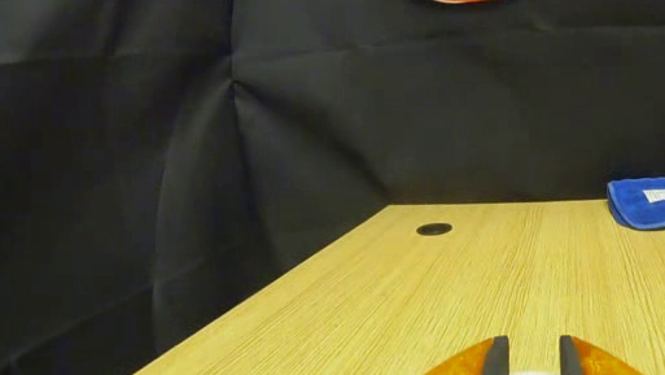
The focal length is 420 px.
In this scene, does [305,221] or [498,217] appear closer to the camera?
[498,217]

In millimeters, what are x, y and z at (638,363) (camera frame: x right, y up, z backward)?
(207, -160, -221)

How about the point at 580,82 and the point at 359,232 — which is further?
the point at 359,232

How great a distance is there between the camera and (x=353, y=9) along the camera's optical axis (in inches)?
26.58

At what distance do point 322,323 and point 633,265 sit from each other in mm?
356

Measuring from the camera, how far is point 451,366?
121 millimetres

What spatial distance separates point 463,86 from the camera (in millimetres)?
632

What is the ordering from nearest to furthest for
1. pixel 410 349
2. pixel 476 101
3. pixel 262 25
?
1. pixel 410 349
2. pixel 476 101
3. pixel 262 25

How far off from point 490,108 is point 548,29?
176 millimetres

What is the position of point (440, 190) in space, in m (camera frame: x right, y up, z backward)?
(0.191, -0.005, -0.719)

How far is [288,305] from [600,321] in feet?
1.07

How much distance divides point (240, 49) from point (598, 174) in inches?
28.41

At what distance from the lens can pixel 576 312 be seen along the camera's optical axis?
32.2 cm

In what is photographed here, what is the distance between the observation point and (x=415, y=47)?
0.65 meters

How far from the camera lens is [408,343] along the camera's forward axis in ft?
1.13

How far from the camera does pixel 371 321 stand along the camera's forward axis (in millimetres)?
397

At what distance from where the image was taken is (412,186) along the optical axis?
73.9cm

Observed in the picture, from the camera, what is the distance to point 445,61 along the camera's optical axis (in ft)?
2.07

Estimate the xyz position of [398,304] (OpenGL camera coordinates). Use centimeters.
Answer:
(6.2, -13.9, -42.3)

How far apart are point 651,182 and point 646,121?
11.8cm

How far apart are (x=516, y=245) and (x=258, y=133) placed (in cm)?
52.8

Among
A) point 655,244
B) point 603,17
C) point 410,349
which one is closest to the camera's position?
point 410,349

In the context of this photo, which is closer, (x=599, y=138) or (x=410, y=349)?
(x=410, y=349)
